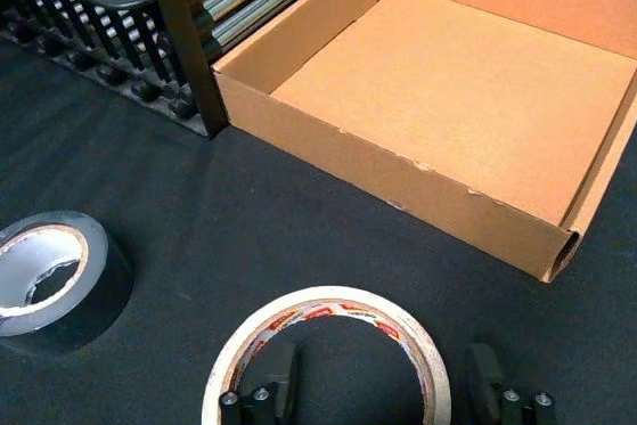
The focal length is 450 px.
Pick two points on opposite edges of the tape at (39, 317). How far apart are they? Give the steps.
Actual span ≈ 6.2 cm
Edges: (66, 211), (66, 351)
Apparent span = 351 − 211 = 140 px
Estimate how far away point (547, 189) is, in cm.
23.5
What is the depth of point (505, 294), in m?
0.201
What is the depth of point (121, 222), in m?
0.228
